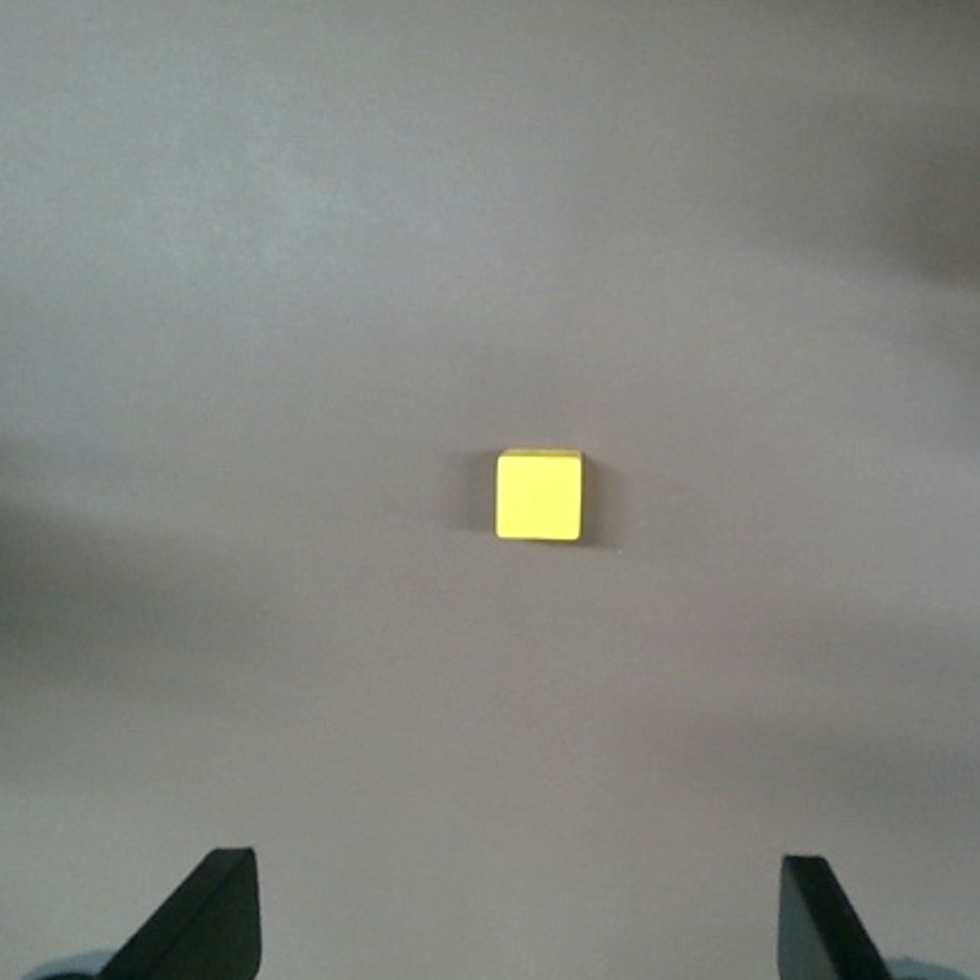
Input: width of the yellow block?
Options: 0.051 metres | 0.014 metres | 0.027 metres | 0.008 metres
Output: 0.051 metres
